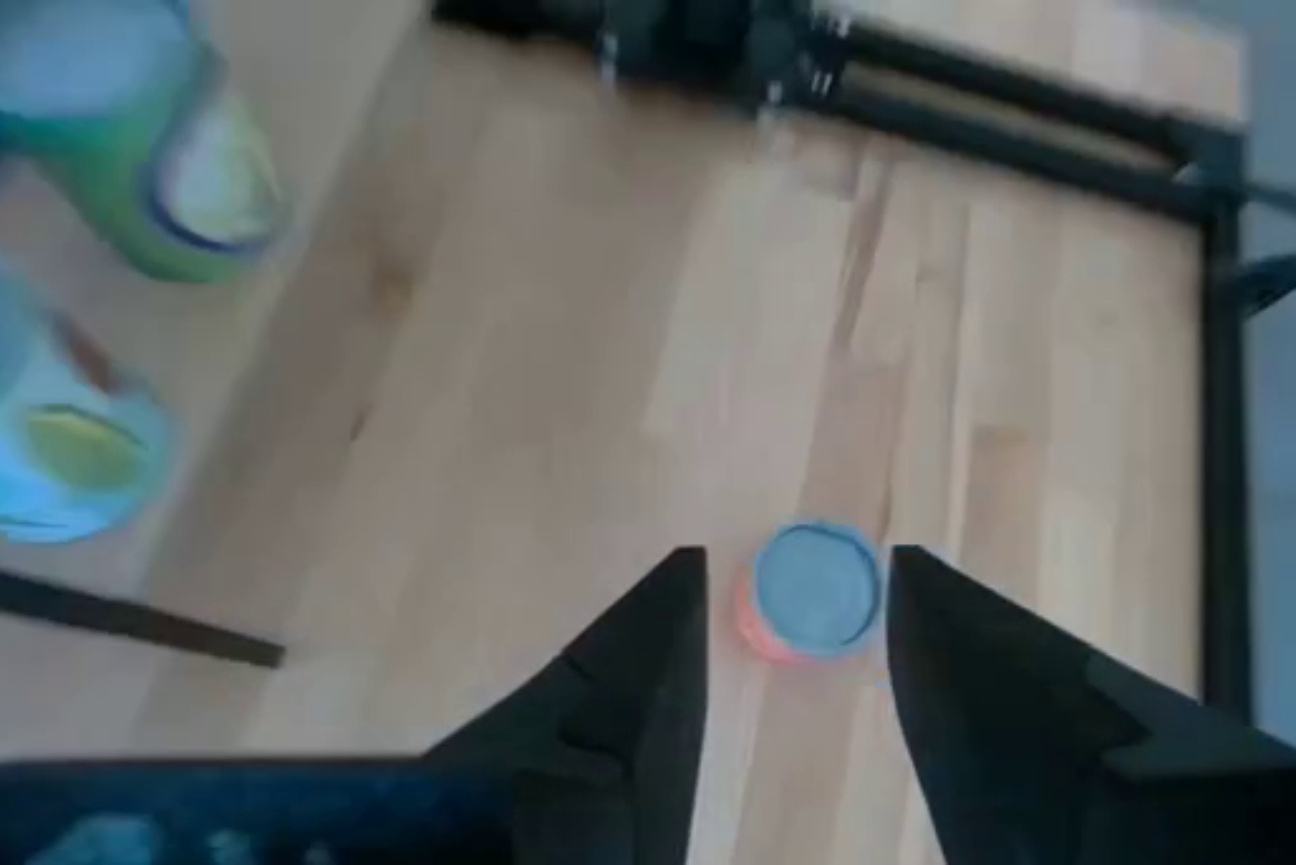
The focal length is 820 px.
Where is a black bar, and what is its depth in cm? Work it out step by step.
Location: (856, 102)
Opposite edges: (828, 95), (1207, 208)
Span in pixels = √((1207 - 828)² + (208 - 95)²) = 395 px
True span ≈ 27.1 cm
Depth = focal length · true span / span in pixels = 820 · 27.1 / 395 = 56.3 cm
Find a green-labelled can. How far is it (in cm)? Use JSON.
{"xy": [94, 84], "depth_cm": 22.0}
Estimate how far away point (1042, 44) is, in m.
0.59
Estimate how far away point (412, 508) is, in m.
0.42
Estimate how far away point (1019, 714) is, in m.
0.07
